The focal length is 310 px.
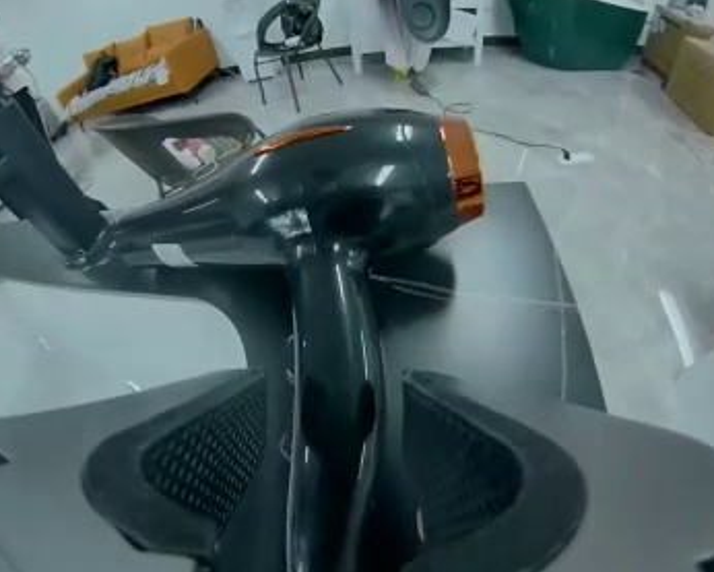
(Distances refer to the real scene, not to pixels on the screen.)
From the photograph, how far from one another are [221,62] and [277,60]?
0.65m

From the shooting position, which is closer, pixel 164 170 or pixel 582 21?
pixel 164 170

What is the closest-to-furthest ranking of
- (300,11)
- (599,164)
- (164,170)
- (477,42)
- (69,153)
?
1. (164,170)
2. (599,164)
3. (300,11)
4. (477,42)
5. (69,153)

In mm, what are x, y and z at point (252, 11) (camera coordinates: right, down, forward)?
(-802, -2066, 1714)

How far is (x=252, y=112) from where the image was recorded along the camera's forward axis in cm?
188.4

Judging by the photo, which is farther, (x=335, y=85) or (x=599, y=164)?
(x=335, y=85)

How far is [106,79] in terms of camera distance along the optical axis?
6.696 ft

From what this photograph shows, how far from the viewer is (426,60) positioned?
1.68 m

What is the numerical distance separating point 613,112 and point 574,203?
37.96 inches

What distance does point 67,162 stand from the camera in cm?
211.6

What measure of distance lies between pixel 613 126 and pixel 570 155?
0.49m

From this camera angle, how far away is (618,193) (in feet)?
3.53

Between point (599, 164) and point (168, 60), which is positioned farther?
point (168, 60)

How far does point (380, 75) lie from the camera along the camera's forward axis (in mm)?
1883

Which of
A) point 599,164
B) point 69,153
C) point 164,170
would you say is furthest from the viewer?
point 69,153

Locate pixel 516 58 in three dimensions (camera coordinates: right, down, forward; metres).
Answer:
(1.238, -1.629, 1.783)

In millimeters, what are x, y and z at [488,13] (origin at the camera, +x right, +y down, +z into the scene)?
(1055, -2018, 1708)

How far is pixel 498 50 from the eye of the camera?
1.89 metres

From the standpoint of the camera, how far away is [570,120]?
1359 millimetres

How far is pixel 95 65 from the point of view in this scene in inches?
79.05

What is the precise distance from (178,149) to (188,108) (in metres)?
1.89

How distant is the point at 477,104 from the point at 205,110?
203.3cm

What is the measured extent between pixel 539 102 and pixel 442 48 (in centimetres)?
106.8
